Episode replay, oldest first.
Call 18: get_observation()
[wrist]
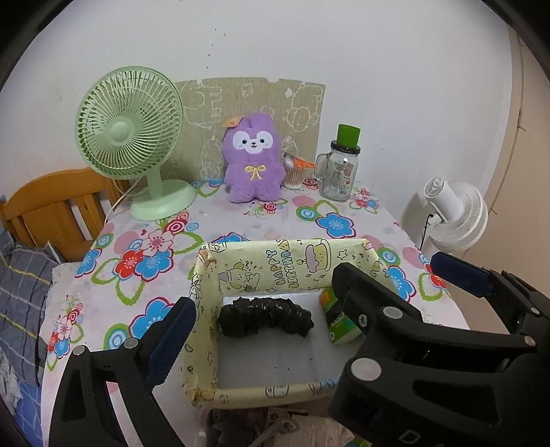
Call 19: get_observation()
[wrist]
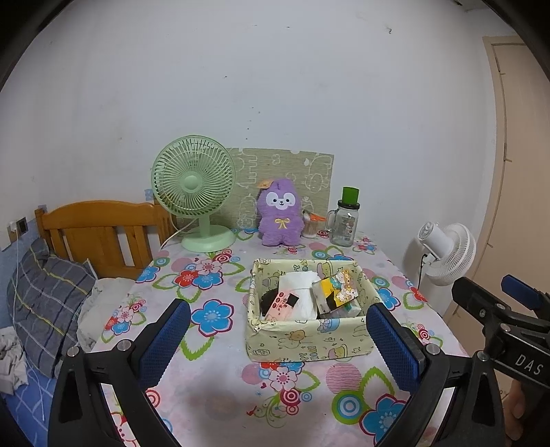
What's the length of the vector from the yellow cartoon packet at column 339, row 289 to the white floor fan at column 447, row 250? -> 69.9cm
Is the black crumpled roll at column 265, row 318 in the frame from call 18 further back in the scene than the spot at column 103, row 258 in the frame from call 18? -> no
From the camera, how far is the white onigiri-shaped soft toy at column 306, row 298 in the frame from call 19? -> 31.6cm
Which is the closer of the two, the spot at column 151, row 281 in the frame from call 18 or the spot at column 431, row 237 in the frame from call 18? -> the spot at column 151, row 281 in the frame from call 18
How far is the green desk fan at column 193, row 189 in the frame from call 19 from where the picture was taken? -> 46.7cm
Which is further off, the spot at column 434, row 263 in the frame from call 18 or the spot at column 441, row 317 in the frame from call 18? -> the spot at column 441, row 317 in the frame from call 18
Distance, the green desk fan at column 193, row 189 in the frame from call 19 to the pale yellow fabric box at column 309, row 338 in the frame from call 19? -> 40.6cm
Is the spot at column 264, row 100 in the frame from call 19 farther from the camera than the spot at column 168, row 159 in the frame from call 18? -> yes
